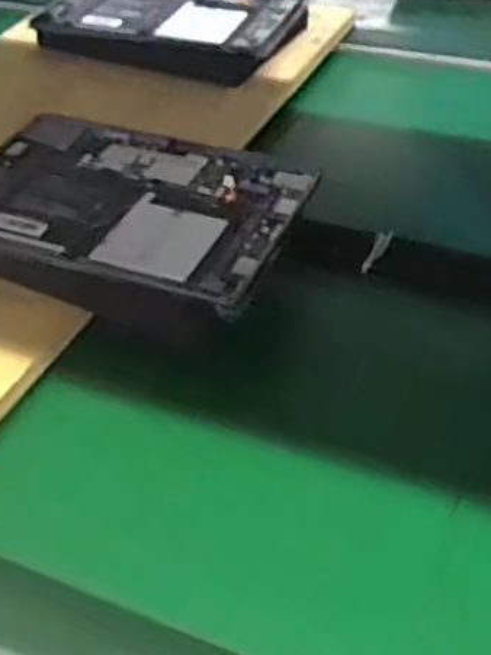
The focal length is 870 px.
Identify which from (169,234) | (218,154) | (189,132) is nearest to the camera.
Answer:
(169,234)

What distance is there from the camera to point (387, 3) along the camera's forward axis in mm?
1043

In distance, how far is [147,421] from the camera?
557mm

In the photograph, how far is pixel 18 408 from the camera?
55.0cm

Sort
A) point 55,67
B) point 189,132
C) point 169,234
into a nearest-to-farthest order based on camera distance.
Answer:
point 169,234
point 189,132
point 55,67

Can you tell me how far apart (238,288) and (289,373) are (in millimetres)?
65

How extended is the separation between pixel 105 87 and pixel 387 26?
347 millimetres

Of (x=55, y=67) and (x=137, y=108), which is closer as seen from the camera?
(x=137, y=108)

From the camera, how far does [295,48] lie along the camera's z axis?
2.771ft

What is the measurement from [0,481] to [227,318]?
0.559 feet

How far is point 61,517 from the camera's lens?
0.539 meters

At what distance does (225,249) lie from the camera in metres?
0.584

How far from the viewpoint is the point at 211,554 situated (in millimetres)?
553

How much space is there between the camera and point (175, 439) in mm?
559

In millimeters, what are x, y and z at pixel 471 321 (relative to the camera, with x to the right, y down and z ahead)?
(152, -4, 582)

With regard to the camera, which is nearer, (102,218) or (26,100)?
(102,218)

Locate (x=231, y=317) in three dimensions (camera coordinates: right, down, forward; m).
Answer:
(-0.009, -0.007, 0.556)

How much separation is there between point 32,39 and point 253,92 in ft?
0.822

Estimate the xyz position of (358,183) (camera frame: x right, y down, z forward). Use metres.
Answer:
(0.112, -0.143, 0.859)

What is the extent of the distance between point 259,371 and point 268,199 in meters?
0.143

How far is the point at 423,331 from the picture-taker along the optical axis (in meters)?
0.580

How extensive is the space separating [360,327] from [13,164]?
1.016ft

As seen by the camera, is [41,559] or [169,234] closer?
[41,559]
